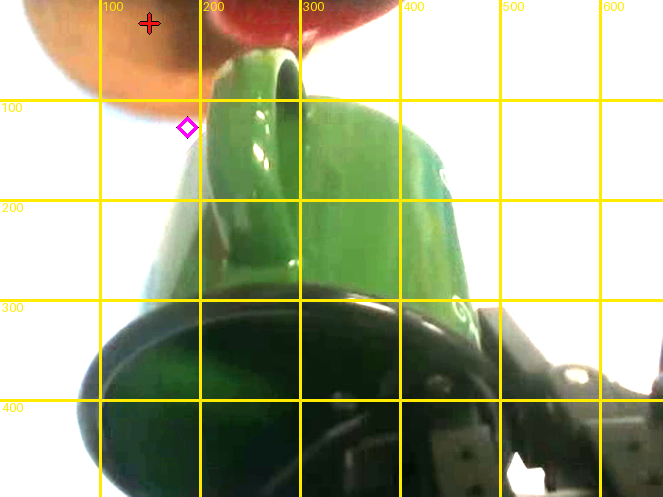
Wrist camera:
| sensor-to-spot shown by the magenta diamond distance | 41cm. |
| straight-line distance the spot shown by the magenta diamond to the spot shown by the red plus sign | 5cm. |
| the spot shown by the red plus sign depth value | 40cm. |
